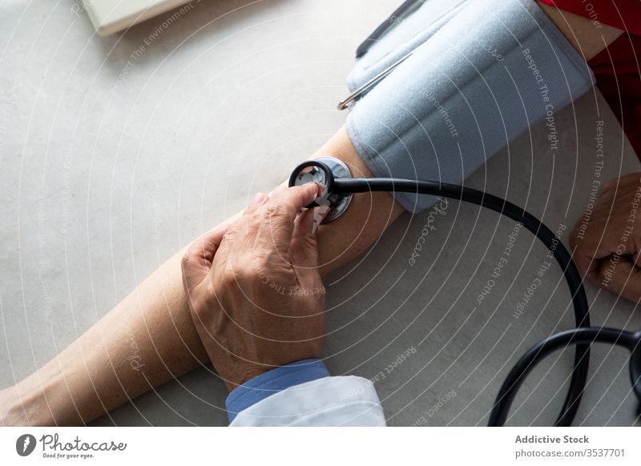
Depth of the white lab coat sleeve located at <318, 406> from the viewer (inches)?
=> Close to 26.6 inches.
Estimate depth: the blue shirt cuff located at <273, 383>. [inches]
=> Around 27.0 inches.
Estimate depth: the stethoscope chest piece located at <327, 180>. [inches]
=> The depth is 26.7 inches.
